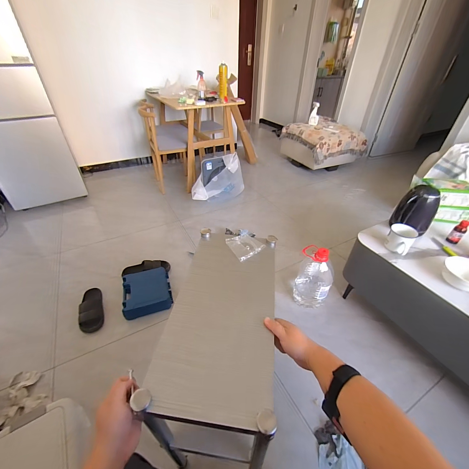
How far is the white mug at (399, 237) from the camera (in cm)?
97.7
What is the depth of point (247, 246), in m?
0.693
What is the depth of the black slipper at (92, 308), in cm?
116.7
